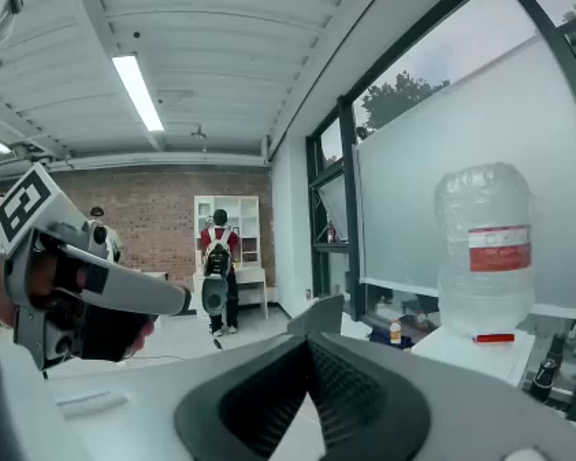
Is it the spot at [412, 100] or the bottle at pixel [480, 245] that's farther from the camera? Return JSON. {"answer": "spot at [412, 100]"}
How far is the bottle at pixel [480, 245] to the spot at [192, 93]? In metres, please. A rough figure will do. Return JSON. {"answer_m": 2.8}
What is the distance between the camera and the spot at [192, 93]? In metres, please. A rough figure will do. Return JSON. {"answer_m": 2.0}
